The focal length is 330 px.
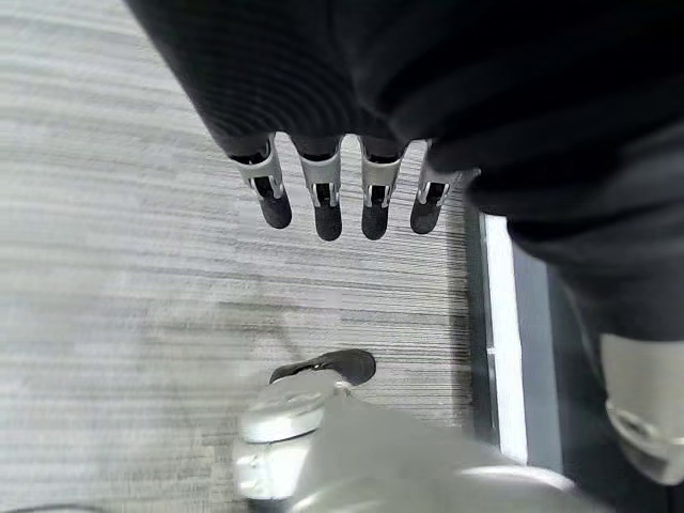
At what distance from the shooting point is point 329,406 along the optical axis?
0.855ft

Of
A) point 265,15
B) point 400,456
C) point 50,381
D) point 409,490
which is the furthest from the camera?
point 50,381

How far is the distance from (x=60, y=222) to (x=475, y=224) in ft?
2.127

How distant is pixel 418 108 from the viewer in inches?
2.48

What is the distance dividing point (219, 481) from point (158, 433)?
0.115 meters

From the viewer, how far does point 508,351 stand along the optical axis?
47.6cm

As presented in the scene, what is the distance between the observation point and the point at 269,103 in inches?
2.92

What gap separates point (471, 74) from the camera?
0.179 ft

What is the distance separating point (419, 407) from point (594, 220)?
1.846 feet

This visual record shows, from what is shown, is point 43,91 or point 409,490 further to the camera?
point 43,91

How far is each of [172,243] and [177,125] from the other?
0.192 m

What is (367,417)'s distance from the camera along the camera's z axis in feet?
0.659

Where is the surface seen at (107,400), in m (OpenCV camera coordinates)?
(-0.349, 0.180, 0.484)

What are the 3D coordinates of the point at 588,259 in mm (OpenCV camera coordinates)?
(48, -3, 67)

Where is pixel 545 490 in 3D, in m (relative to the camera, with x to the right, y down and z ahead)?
(0.059, 0.065, 0.102)

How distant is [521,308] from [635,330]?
17.84 inches

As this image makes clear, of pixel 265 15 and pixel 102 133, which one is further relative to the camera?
pixel 102 133

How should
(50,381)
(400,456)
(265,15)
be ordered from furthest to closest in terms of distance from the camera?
(50,381)
(400,456)
(265,15)

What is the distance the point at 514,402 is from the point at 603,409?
0.428 ft

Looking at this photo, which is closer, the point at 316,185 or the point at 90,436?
the point at 316,185

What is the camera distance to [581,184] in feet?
0.191

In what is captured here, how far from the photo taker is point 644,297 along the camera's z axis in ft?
0.219

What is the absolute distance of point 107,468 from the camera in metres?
0.474
